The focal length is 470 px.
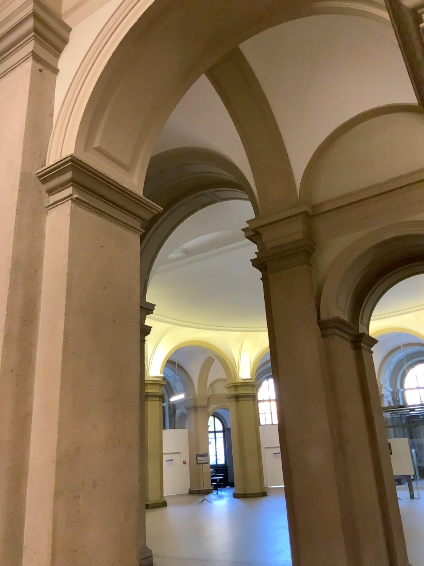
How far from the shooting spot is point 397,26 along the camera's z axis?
1.75m

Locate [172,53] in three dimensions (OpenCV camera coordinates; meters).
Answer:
(-0.23, -1.33, 2.79)

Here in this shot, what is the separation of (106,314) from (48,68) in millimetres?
1498

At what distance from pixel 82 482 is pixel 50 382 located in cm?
46

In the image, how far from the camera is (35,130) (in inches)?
104

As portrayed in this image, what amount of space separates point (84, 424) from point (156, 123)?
74.0 inches

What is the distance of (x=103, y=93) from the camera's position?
2678 millimetres

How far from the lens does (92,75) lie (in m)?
2.59

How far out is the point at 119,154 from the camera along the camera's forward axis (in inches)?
112

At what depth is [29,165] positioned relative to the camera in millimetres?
2539

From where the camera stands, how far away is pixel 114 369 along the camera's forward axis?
8.01ft

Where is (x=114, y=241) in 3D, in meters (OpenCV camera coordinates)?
(-0.55, -0.21, 2.68)

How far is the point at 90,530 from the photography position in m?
2.07

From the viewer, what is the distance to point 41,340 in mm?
2232

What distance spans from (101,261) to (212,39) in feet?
4.84

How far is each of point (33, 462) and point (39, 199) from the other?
51.0 inches

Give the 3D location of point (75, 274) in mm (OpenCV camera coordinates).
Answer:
(-690, -15, 2383)
